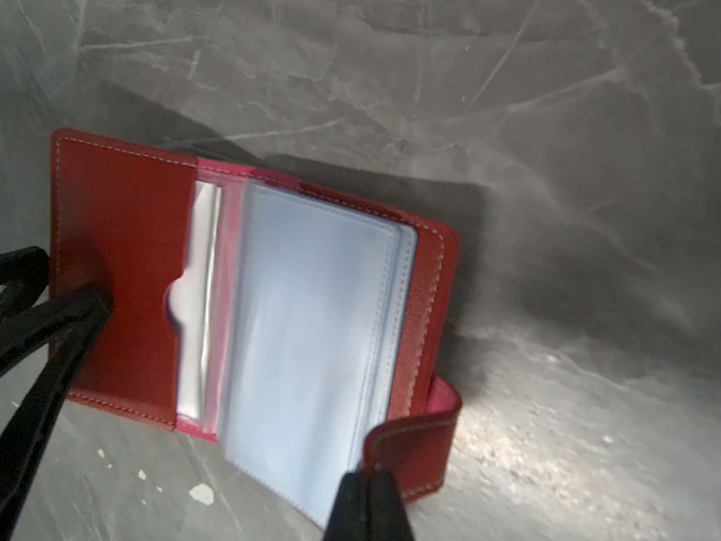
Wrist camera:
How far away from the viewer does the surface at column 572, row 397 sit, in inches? about 5.2 inches
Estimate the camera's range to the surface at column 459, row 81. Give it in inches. about 5.1 inches
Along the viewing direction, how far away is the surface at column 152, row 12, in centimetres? about 17.2 centimetres
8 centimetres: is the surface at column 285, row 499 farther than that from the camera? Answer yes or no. yes
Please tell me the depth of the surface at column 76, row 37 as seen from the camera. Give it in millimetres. about 193 millimetres
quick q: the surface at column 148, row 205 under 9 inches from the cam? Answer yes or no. yes
